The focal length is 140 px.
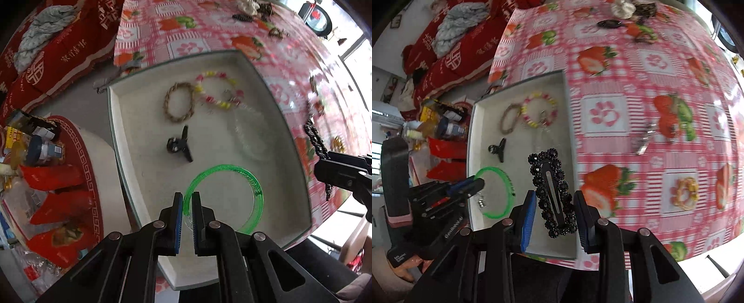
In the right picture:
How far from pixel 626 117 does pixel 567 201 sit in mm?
159

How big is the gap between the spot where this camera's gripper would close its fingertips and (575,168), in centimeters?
5.8

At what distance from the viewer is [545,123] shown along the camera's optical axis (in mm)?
228

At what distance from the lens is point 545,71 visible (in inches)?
9.91

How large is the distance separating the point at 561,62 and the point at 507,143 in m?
0.195

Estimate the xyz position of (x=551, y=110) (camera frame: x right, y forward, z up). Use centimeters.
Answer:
(-0.4, 22.7, 8.0)

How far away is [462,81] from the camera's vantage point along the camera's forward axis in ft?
3.530

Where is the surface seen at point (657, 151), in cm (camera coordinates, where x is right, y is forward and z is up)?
(15.2, 17.0, 1.1)

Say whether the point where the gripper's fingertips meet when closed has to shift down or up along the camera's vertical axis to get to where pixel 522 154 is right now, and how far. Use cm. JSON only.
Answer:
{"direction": "up", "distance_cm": 4.4}

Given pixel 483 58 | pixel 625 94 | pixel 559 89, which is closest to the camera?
pixel 625 94

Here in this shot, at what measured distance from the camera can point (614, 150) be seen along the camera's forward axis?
7.64 inches

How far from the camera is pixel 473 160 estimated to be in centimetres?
26.1

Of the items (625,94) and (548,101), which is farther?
(548,101)

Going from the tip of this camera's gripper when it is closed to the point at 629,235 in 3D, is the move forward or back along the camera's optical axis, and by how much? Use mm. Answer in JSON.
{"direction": "back", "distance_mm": 64}

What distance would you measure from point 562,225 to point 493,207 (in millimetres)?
131

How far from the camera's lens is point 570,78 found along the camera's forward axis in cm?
23.1

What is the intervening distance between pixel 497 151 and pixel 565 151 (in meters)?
0.121

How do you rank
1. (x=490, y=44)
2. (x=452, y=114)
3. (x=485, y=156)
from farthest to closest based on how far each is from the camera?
1. (x=490, y=44)
2. (x=452, y=114)
3. (x=485, y=156)

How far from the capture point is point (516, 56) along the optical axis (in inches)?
11.54

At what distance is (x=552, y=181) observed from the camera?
0.119 metres

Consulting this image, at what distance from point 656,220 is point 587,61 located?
11.71 inches

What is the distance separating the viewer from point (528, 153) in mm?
233

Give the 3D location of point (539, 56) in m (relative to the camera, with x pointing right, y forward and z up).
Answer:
(-0.033, 0.264, 0.231)

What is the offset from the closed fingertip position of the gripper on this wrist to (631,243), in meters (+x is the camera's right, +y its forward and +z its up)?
(0.041, -0.069, -0.010)

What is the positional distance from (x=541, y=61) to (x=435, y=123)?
2.205 feet

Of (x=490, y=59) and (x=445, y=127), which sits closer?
(x=445, y=127)

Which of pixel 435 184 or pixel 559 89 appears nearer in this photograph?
pixel 435 184
